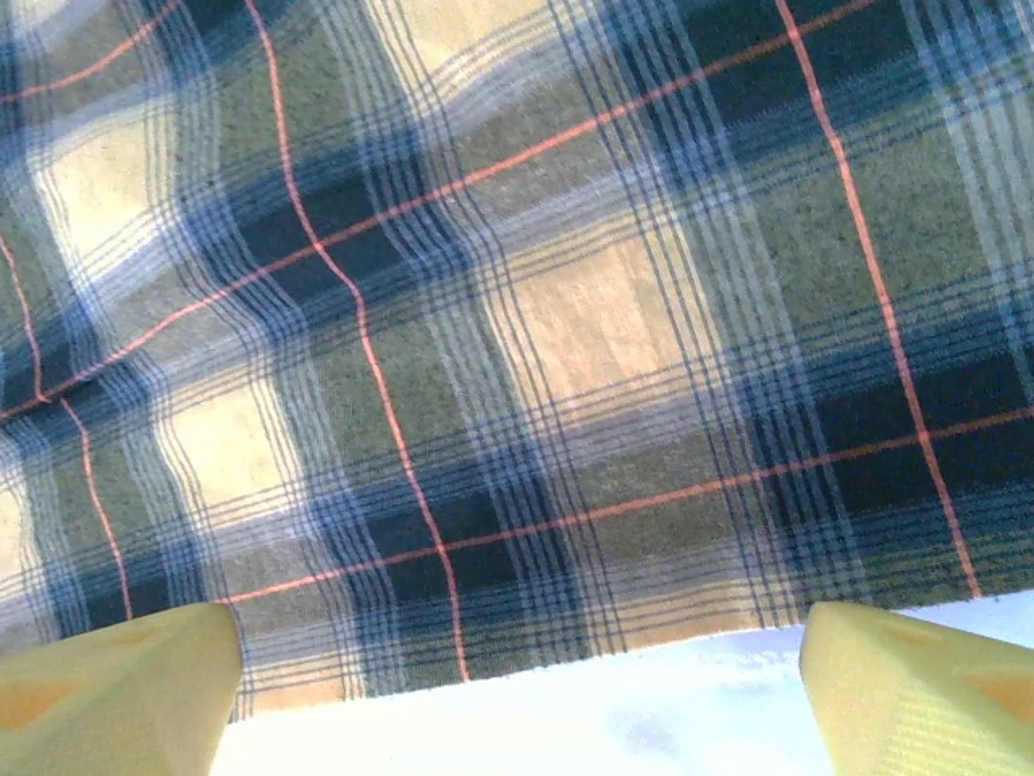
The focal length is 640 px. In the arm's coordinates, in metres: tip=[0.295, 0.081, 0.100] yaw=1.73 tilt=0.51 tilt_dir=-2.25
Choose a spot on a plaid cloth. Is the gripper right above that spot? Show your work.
Plaid cloth: at (461, 338)
Spot straight below the gripper: (632, 499)
Error right in the image ≈ -0.051 m
Error up in the image ≈ 0.045 m
Image right, in the arm's axes = (cos(yaw), sin(yaw)) = (cos(1.73), sin(1.73)) = (-0.159, 0.987)
Image up, in the arm's axes = (-sin(yaw), cos(yaw)) = (-0.987, -0.159)
Move = error right × image right + error up × image up = -0.051 × (-0.159, 0.987) + 0.045 × (-0.987, -0.159) = (-0.036, -0.057) m
Target = tip + move = (0.295, 0.081) + (-0.036, -0.057) = (0.259, 0.024) m
Distance to move = √((-0.036)² + (-0.057)²) = 0.067 m
Lined up (within 0.02 m)? 0.067 ≥ 0.02, so no
